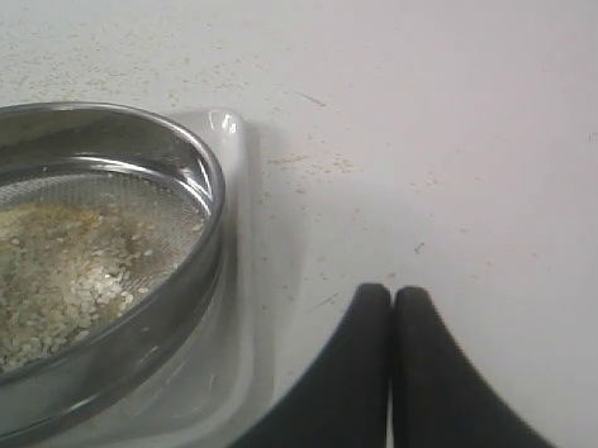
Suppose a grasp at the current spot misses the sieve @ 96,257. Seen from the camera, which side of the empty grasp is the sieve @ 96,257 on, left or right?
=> left
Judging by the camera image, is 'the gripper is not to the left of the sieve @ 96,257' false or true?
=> true
